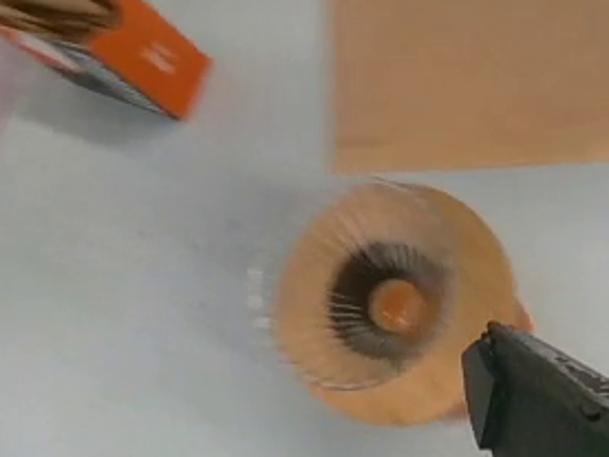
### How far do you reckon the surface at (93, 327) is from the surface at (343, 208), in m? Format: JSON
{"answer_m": 0.305}

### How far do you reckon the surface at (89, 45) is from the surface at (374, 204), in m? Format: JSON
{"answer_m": 0.250}

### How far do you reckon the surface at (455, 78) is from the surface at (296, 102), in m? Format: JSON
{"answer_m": 0.398}

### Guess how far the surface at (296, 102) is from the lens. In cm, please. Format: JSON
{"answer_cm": 64.7}

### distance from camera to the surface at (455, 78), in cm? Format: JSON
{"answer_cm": 25.6}

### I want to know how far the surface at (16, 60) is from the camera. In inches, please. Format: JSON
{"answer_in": 30.9}

